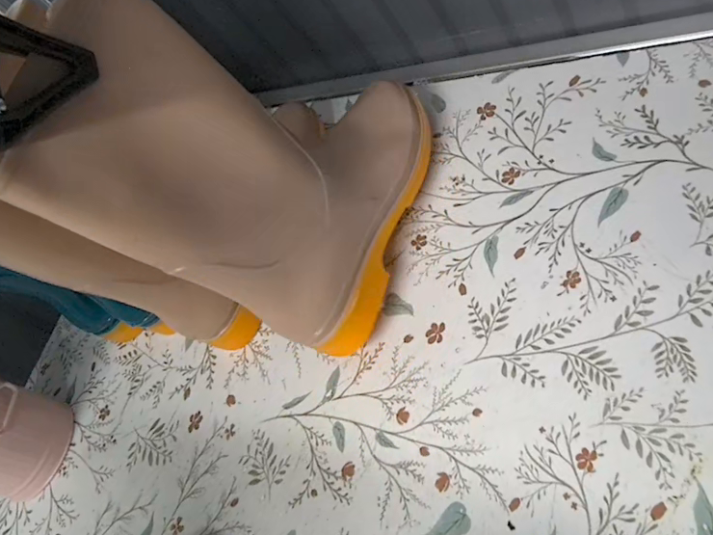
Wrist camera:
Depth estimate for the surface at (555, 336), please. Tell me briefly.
Close to 42.6 centimetres.
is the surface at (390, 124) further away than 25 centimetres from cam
Yes
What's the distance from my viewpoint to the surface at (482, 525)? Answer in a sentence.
I'd estimate 40.2 centimetres.
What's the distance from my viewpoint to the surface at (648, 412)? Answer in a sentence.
It's 37.1 centimetres away.
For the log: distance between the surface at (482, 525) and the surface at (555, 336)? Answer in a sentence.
That's roughly 12.0 centimetres.
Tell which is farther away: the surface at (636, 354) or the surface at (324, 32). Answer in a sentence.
My answer is the surface at (324, 32).
